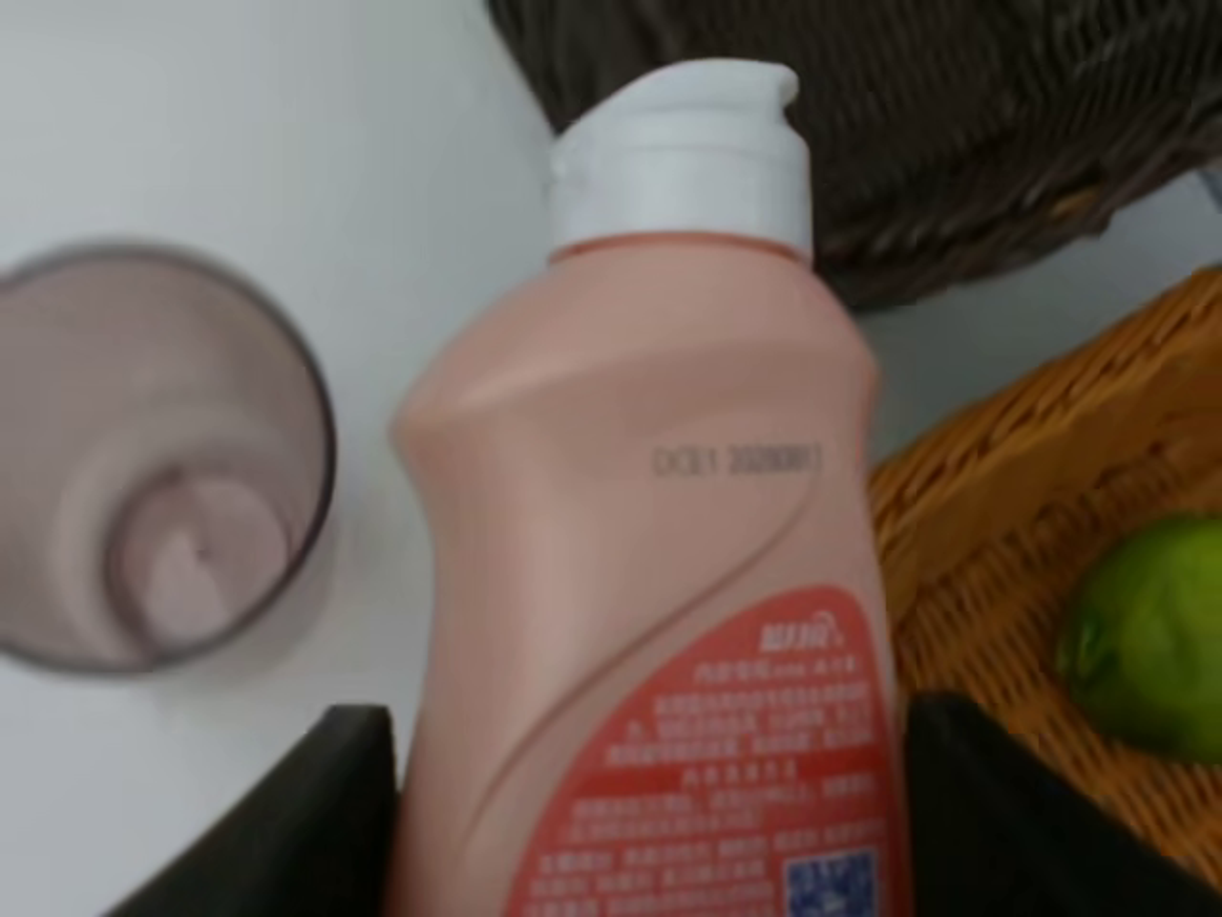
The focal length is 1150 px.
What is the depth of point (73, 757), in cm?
27.6
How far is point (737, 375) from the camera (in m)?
0.101
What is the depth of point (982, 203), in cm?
24.6
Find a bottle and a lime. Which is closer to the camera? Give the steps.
Bottle: at (650, 575), depth ≈ 9.7 cm
Lime: at (1146, 640), depth ≈ 27.0 cm
Comparison: 9.7 < 27.0
Answer: bottle
